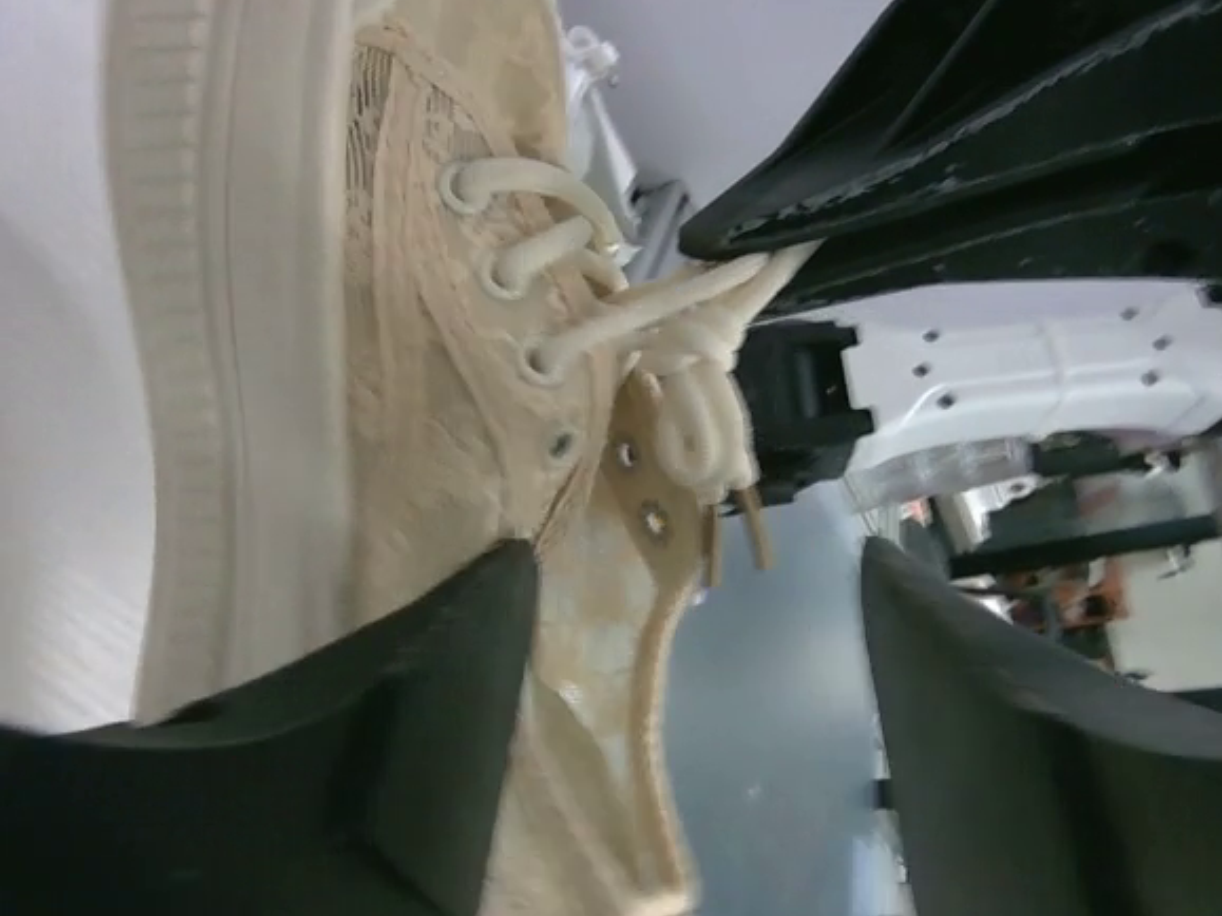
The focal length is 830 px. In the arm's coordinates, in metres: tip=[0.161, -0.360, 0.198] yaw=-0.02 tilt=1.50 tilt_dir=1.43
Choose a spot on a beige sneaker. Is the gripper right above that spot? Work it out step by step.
Beige sneaker: at (513, 414)
Spot straight below the gripper: (127, 699)
Offset right in the image ~ -0.037 m (as if seen from straight overhead; perspective puts the point's pixel right of the landing spot)
Offset up in the image ~ 0.014 m
Image right, in the arm's axes = (cos(yaw), sin(yaw)) = (cos(-0.02), sin(-0.02)) = (1.000, -0.020)
Image up, in the arm's axes = (-sin(yaw), cos(yaw)) = (0.020, 1.000)
Move = offset right * image right + offset up * image up = -0.037 * (1.000, -0.020) + 0.014 * (0.020, 1.000) = (-0.037, 0.015) m
Goal = tip + move = (0.161, -0.360) + (-0.037, 0.015) = (0.124, -0.345) m
Distance to move = sqrt((-0.037)**2 + 0.015**2) = 0.040 m
Lined up (within 0.02 m)? 0.040 >= 0.02, so no
